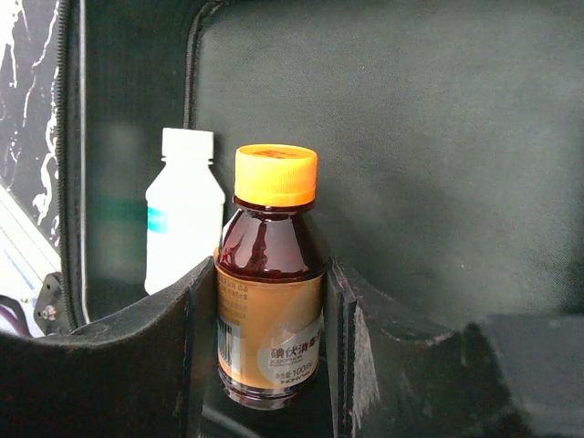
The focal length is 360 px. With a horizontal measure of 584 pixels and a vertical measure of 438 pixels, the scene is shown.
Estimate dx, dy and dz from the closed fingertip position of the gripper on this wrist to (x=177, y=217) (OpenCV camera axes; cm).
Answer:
(-5.6, -1.9, 5.1)

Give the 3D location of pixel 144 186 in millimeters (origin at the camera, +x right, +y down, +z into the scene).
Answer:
(-90, -22, 216)

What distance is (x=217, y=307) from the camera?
13.3 cm

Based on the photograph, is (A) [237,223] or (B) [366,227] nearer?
(A) [237,223]

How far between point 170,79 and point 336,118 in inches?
4.19

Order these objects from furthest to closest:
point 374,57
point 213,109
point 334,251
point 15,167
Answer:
point 15,167 → point 213,109 → point 334,251 → point 374,57

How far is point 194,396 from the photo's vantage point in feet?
0.329

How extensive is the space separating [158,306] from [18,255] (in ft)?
1.305

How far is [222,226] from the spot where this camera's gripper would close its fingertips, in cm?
8.3

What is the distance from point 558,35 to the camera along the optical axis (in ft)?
0.483

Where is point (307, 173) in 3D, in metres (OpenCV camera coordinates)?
(0.005, -0.016, 0.121)

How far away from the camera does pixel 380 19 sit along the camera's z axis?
17.9 cm

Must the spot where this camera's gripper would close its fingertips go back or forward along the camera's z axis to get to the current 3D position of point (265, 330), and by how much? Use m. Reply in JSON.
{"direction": "back", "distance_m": 0.023}

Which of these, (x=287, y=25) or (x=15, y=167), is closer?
(x=287, y=25)

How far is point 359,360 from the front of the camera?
82 mm

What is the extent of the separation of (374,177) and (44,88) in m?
0.320

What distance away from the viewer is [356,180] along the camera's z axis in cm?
19.5

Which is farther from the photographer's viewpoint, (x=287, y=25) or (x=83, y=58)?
(x=287, y=25)

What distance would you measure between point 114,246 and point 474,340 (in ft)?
0.678

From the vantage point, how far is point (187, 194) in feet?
0.663

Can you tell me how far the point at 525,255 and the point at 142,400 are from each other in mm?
166

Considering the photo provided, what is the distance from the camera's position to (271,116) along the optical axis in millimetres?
214

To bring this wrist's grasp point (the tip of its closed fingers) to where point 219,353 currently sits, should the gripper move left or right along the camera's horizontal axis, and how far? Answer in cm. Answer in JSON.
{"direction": "left", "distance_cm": 2.1}

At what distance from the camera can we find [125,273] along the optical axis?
0.215 metres

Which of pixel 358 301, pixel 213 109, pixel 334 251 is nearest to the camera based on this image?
pixel 358 301

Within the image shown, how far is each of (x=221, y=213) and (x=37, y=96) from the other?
25.4 cm

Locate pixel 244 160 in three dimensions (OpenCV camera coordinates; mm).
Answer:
(-16, -21, 120)
